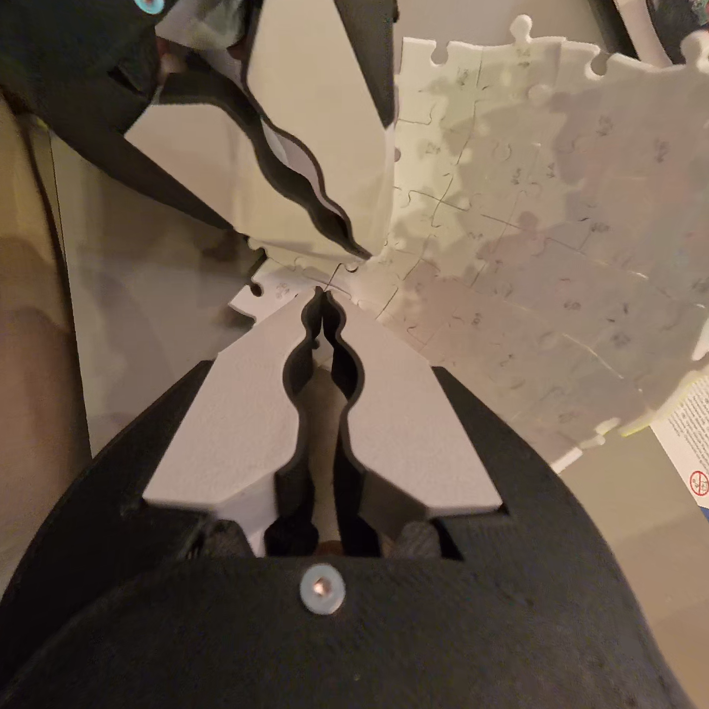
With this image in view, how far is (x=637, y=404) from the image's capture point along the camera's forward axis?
9.2 cm

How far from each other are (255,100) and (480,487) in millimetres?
102

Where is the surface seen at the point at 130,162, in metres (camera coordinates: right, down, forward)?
(-0.063, -0.054, 0.097)

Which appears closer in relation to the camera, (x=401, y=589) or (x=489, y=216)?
(x=401, y=589)

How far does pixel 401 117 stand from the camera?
0.134 metres

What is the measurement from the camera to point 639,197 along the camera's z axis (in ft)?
0.325

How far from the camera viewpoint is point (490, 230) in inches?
5.43

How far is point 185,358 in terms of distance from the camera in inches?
5.20

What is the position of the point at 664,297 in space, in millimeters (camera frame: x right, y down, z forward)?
(71, -14, 93)

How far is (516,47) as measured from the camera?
0.110 meters

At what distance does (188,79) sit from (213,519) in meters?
0.107

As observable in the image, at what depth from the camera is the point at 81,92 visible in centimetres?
8.1

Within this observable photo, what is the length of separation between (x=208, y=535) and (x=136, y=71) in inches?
4.00

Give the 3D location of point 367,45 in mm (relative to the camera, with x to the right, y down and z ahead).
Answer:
(3, -73, 85)

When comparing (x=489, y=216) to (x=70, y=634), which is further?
(x=489, y=216)

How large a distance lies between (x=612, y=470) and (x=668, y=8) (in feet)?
0.872

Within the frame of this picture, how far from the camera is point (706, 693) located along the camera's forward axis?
0.189m

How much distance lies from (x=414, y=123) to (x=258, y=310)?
90mm

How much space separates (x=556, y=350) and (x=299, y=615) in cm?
9.7

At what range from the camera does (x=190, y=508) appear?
0.063m
